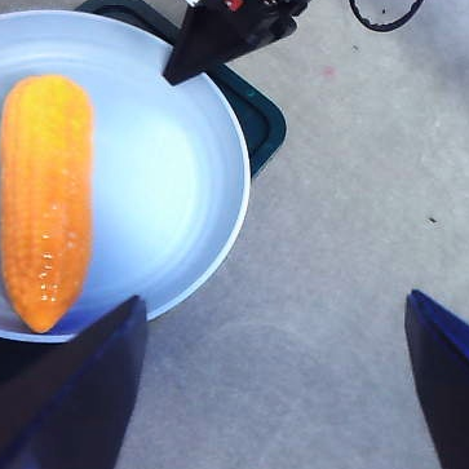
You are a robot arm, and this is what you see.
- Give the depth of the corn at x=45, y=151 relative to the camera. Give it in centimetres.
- 30.8 centimetres.
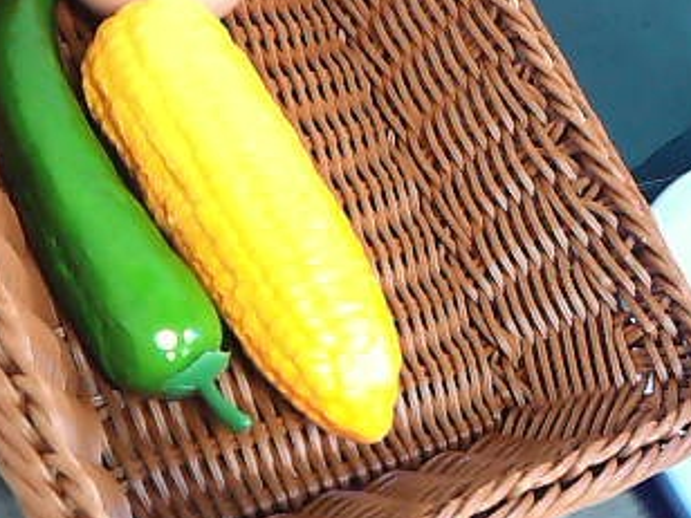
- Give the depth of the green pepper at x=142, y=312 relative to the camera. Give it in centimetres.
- 26.4 centimetres.
